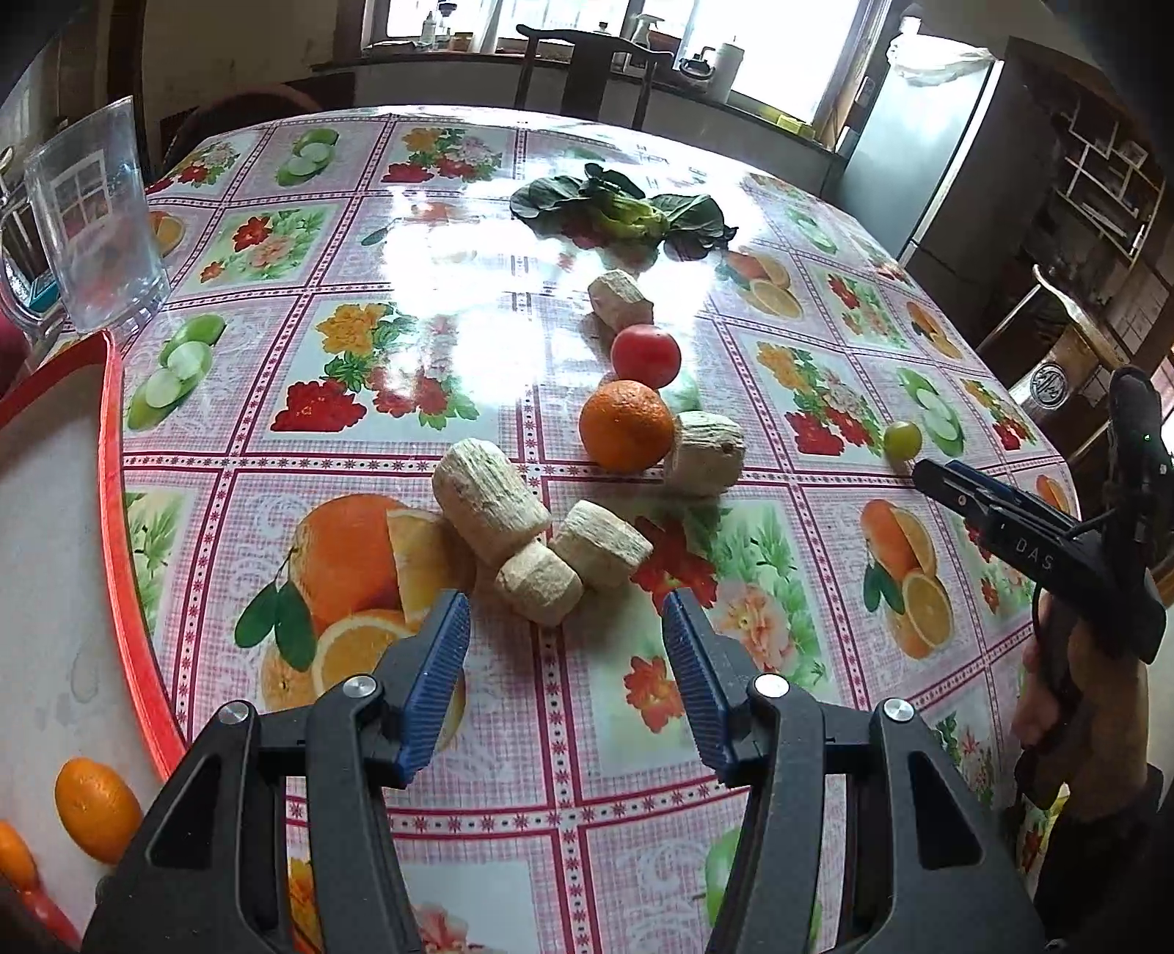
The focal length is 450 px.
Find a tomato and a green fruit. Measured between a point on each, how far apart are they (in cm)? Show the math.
Tomato: pixel (646, 357), depth ≈ 19.3 cm
Green fruit: pixel (903, 439), depth ≈ 22.0 cm
Gap in the image plane ≈ 17.5 cm
Depth gap = 22.0 − 19.3 = 2.7 cm
Distance = √(gap in the image plane² + depth gap²) = √(17.5² + 2.7²) = 17.7 cm
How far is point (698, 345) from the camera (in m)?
0.24
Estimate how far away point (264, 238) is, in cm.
23.5
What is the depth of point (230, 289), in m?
0.20
